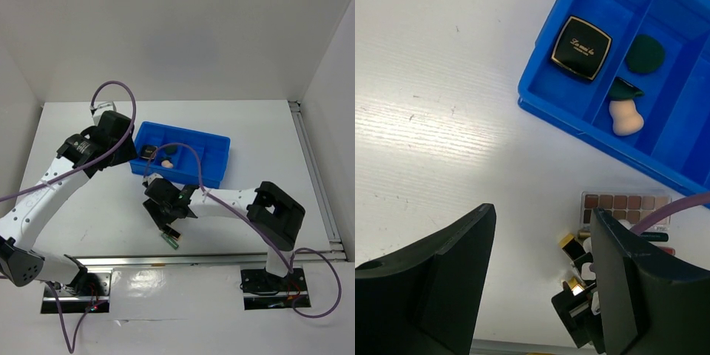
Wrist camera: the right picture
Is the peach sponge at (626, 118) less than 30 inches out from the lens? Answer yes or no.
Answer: Yes.
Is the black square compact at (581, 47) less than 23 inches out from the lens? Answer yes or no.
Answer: Yes.
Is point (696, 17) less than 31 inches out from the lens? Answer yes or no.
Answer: Yes.
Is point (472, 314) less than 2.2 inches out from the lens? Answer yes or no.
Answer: No.
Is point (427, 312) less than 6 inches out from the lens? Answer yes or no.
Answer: Yes.
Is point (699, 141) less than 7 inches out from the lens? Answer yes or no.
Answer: No.
